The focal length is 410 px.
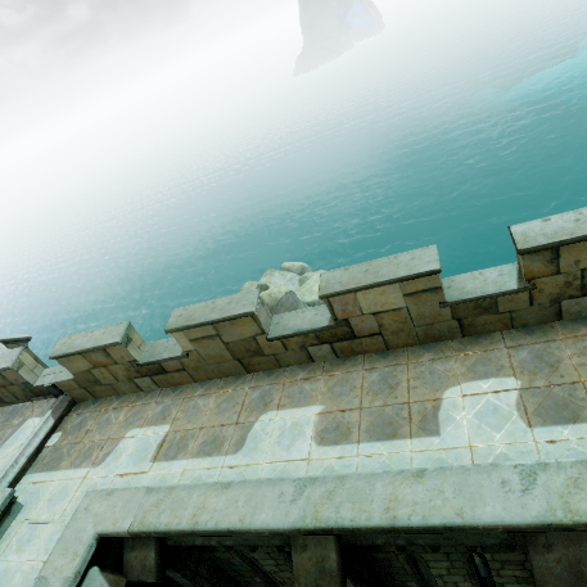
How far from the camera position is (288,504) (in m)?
6.16

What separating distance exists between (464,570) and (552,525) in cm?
275

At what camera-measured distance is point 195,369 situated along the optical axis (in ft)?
33.5

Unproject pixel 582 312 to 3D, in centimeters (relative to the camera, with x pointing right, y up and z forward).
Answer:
(525, -35, 720)

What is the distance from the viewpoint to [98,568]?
714 cm

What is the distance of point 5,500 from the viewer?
916 centimetres

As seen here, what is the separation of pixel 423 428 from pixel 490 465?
5.16 ft

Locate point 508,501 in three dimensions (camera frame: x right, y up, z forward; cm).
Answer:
(266, -258, 493)

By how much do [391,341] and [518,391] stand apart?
2564 mm

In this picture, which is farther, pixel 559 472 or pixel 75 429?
pixel 75 429

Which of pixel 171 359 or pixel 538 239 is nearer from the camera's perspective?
pixel 538 239

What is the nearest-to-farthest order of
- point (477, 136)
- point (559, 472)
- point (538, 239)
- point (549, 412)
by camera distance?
point (559, 472)
point (549, 412)
point (538, 239)
point (477, 136)

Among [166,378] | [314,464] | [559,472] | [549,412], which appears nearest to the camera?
[559,472]

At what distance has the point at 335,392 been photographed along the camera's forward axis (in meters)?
8.31

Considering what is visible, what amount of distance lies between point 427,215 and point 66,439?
188 feet

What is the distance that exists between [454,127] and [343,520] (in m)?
81.0

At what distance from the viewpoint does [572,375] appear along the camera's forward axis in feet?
21.3

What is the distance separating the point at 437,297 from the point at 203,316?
16.3 ft

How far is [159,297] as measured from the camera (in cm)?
7096

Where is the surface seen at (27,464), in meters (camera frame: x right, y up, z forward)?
(-6.64, -4.29, 10.58)

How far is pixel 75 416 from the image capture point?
37.9ft

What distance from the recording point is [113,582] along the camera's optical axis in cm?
704

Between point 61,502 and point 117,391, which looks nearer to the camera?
point 61,502
